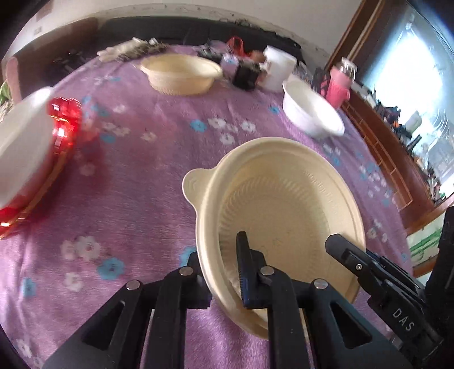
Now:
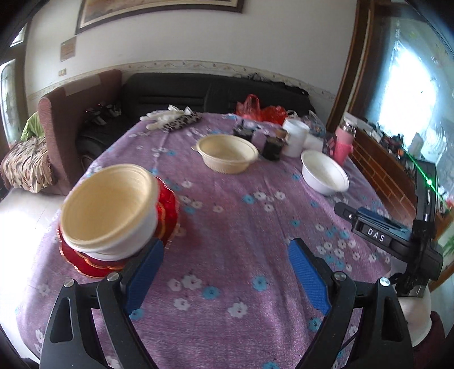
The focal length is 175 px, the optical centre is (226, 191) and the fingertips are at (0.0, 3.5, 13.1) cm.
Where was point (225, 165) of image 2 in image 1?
[172, 81]
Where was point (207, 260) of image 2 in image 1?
[112, 212]
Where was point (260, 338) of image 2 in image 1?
[190, 353]
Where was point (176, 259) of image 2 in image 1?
[74, 211]
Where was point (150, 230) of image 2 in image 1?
[31, 165]
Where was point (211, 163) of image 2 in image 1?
[156, 82]
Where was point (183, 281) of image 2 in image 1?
[77, 246]
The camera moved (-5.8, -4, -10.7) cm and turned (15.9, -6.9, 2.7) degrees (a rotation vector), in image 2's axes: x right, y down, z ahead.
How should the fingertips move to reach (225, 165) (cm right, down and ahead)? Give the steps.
Same point in image 1: (172, 81)
Lens distortion: too large to triangulate
Depth ≈ 37.0 cm
Right of the camera = (x - centre x) · depth / focal length = (225 - 226) · 37.0 / 175 = -0.2 cm
Down from the camera = (y - centre y) · depth / focal length = (165 - 191) · 37.0 / 175 = -5.5 cm
From the fingertips = (right, down, depth) - fingertips = (-0.2, -5.5, 37.0) - (0.0, 3.5, 13.1) = (-0.2, -9.0, 23.9) cm
Between the fingers? no
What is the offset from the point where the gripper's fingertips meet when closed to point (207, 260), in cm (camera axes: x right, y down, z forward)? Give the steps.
Same point in image 1: (112, 212)
Lens distortion: too large to triangulate
Depth ≈ 24.2 cm
Right of the camera ≈ -2.8 cm
Down from the camera ≈ 10.2 cm
From the fingertips = (right, down, depth) - fingertips = (-2.8, 10.2, 24.2) - (0.0, 3.5, 13.1) = (-2.8, 6.7, 11.1) cm
Between the fingers? no
